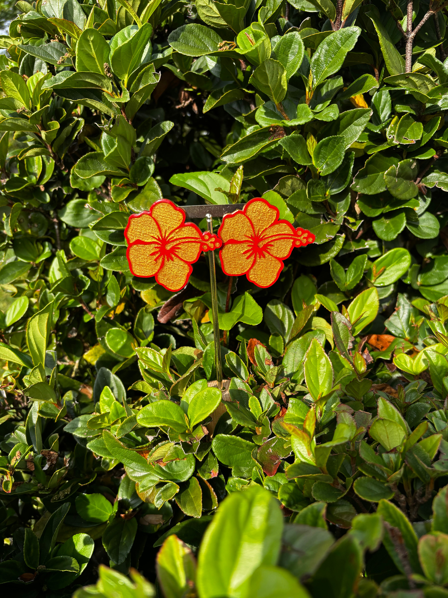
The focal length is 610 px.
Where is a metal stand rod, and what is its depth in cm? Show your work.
Position in the image: (215, 306)
Endpoints: (209, 214), (220, 387)
Span in pixels = √((220 − 209)² + (387 − 214)²) = 173 px
True span ≈ 13.2 cm
Distance from the camera = focal length × true span ÷ span in pixels = 610 × 13.2 ÷ 173 = 46.5 cm
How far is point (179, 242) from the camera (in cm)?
45.9
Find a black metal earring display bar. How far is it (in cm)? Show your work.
Position in the image: (211, 210)
Endpoints: (178, 207), (244, 206)
Span in pixels = √((244 − 178)² + (207 − 206)²) = 66 px
True span ≈ 4.9 cm
Distance from the camera = focal length × true span ÷ span in pixels = 610 × 4.9 ÷ 66 = 45.3 cm
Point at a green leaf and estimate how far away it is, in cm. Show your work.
Position in the image: (405, 532)
Endpoints: (384, 500), (416, 571)
Span in pixels = √((416 − 384)² + (571 − 500)²) = 78 px
True span ≈ 3.9 cm
Distance from the camera = focal length × true span ÷ span in pixels = 610 × 3.9 ÷ 78 = 30.5 cm
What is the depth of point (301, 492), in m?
0.372
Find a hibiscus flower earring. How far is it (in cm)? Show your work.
Position in the image: (165, 244)
Endpoints: (128, 223), (194, 261)
Span in pixels = √((194 − 128)² + (261 − 223)²) = 76 px
True span ≈ 5.8 cm
Distance from the camera = focal length × true span ÷ span in pixels = 610 × 5.8 ÷ 76 = 46.6 cm
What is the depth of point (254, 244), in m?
0.469
